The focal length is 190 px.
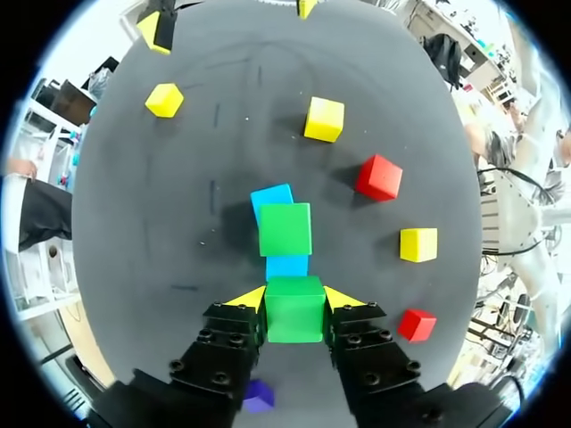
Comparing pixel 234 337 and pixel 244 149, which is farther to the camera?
pixel 244 149

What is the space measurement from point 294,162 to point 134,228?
0.190m

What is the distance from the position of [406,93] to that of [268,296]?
296mm

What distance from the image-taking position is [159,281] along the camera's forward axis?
5.98 inches

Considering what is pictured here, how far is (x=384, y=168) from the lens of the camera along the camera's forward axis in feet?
0.472

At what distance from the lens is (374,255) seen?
0.558ft

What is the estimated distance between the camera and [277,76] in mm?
174

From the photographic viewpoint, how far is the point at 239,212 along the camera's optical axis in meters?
0.163

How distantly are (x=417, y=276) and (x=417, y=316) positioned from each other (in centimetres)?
4.6

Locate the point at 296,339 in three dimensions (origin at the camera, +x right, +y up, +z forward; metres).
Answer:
(0.001, -0.066, 0.087)

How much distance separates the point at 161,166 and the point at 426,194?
297 millimetres

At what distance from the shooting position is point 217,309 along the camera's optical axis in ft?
0.230

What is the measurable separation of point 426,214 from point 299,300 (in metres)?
0.181

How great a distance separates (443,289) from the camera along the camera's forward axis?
0.577ft

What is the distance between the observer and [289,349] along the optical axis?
0.158 metres

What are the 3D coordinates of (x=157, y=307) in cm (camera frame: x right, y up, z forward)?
(-15.1, -9.9, 14.9)

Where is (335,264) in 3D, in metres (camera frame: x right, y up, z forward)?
(0.038, -0.043, 0.167)

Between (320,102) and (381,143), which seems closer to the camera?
(320,102)

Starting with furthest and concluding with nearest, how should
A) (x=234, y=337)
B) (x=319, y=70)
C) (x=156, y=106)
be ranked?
(x=319, y=70) → (x=156, y=106) → (x=234, y=337)

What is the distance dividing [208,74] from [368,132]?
21.0cm

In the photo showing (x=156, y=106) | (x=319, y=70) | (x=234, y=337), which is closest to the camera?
(x=234, y=337)

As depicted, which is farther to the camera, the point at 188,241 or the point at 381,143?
the point at 381,143

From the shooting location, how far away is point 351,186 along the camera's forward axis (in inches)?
6.76
